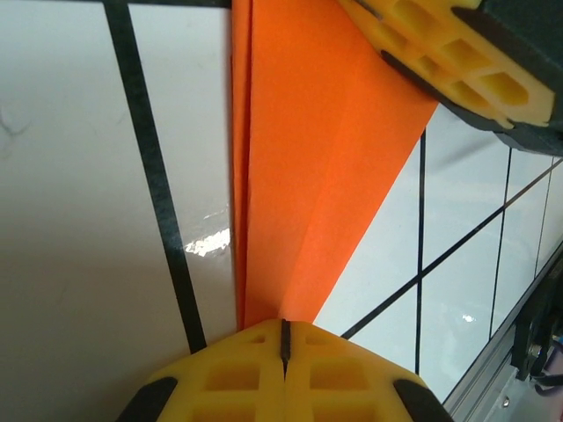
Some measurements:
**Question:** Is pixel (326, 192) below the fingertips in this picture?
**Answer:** No.

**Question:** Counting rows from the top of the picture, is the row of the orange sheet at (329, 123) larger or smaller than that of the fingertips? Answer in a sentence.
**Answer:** The row number is smaller for the orange sheet at (329, 123).

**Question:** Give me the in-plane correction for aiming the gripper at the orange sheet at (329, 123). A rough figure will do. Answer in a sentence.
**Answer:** Move 1 centimeter right and 5 centimeters up.

